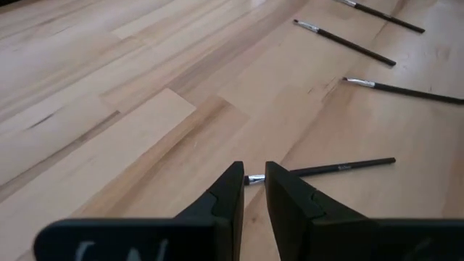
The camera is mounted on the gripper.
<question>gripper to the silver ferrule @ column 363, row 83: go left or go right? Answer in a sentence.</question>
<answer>The answer is right.</answer>
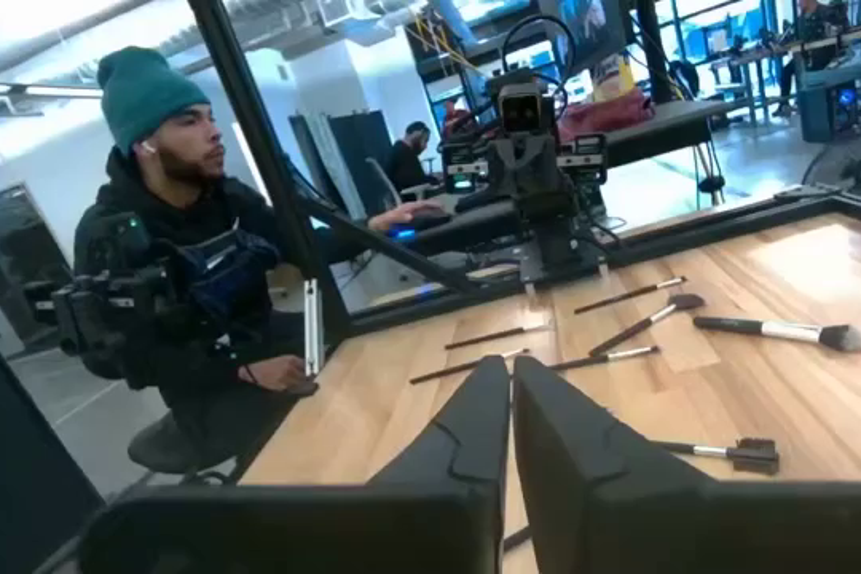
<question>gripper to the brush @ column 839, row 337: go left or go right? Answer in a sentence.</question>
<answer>The answer is right.</answer>
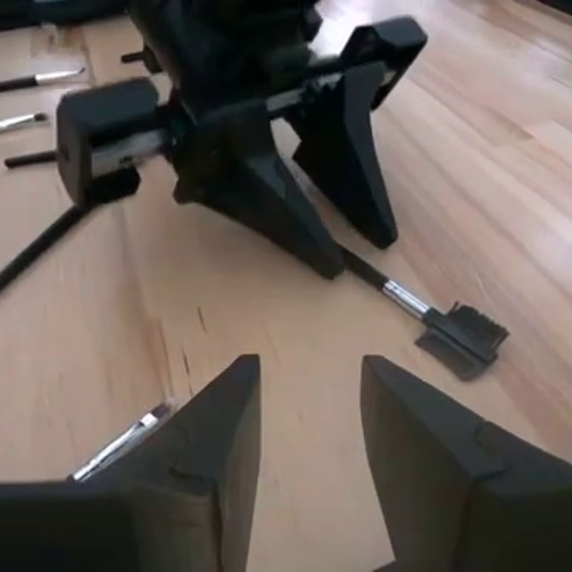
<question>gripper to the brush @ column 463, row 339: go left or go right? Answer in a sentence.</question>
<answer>The answer is right.</answer>
